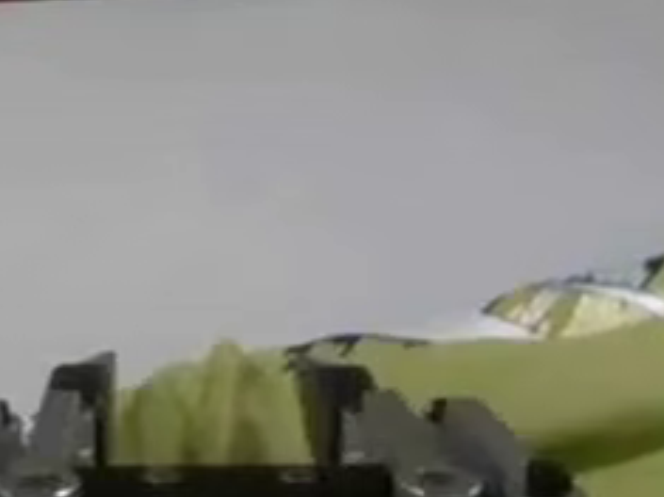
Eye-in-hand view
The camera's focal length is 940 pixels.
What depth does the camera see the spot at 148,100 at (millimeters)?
about 450 mm
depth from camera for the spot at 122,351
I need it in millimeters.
about 291 mm
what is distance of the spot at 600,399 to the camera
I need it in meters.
about 0.288 m
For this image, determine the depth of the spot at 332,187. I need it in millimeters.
about 402 mm
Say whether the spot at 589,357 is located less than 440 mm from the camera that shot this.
yes
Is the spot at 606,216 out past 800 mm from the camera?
no
